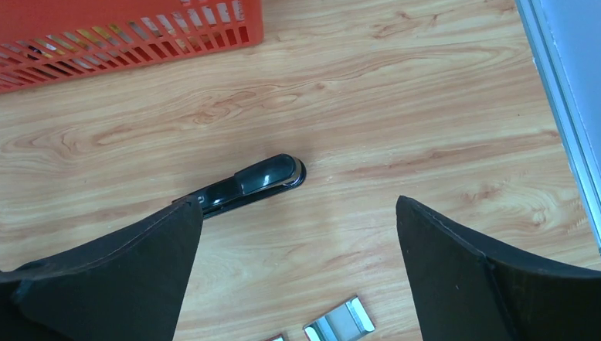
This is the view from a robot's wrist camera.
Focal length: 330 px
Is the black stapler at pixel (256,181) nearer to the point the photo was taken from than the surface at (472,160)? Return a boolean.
True
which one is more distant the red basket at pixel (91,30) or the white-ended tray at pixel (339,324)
The white-ended tray is deeper.
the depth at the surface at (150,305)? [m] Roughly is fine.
Looks like 0.10 metres.
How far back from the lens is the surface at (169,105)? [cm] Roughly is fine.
The surface at (169,105) sits about 41 centimetres away.
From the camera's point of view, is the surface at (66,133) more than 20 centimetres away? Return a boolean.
True
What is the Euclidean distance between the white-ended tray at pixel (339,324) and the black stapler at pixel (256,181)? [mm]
Roughly 181 millimetres in a straight line.
